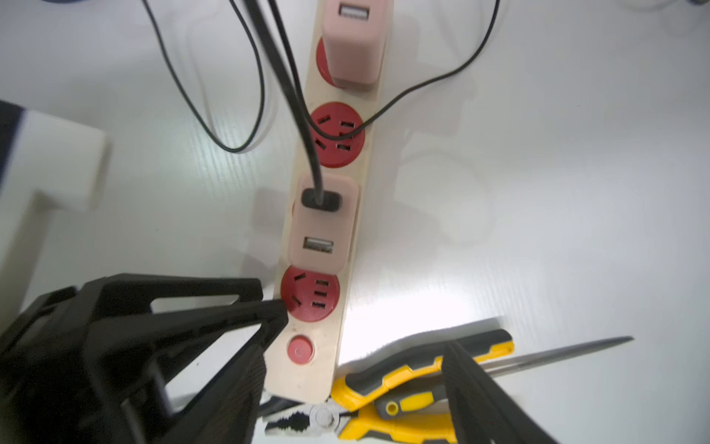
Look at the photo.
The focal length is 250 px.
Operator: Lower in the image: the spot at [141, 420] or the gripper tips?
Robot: The spot at [141, 420].
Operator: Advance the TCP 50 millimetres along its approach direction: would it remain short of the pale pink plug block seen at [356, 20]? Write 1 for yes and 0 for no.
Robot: 1
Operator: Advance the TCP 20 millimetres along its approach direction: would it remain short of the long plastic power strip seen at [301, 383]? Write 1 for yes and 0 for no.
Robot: 1
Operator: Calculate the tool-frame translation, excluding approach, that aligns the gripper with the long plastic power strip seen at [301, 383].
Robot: Left by 1.3 inches, down by 2.9 inches.
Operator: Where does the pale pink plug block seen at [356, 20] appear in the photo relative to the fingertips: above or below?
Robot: Above.
